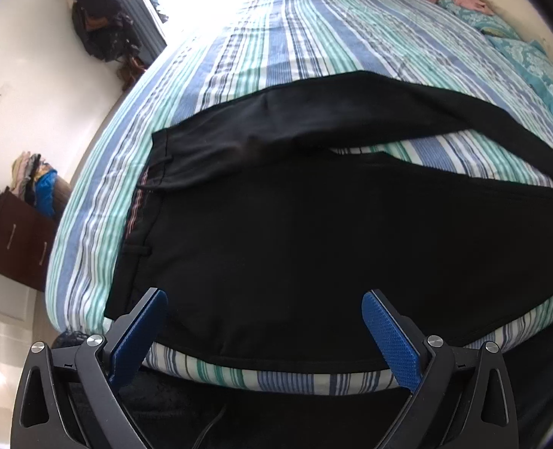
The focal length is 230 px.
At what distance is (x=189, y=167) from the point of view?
0.300 meters

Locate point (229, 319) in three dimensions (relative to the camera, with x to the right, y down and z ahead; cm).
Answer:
(-4.3, 8.9, 20.4)

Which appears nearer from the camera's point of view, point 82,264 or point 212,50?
point 82,264

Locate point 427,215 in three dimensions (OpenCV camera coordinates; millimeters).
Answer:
(157, -9, 209)

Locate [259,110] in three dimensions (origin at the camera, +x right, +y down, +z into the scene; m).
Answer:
(-0.025, -0.180, 0.341)

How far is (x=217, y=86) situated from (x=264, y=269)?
1.413ft

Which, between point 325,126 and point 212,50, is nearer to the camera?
point 325,126

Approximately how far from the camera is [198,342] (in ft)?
0.670

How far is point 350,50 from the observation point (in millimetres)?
436

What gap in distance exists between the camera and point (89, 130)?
58.54 inches

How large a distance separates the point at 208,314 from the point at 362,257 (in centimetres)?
15.5

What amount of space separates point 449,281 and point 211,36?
3.354 feet

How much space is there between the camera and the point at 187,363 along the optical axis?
0.206 metres

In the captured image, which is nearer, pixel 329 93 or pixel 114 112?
pixel 329 93

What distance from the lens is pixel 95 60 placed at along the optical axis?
1312 mm

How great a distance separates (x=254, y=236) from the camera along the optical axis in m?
0.235

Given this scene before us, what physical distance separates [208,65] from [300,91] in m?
0.357

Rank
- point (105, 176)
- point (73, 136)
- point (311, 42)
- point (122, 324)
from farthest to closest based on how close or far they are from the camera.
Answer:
point (73, 136) > point (311, 42) > point (105, 176) > point (122, 324)

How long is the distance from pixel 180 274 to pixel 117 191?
25.4 cm

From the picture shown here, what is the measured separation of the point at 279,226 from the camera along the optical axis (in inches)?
9.21

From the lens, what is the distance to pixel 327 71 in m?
0.394

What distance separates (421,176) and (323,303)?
0.178 meters

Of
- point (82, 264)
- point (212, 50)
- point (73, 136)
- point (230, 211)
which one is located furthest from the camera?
point (73, 136)
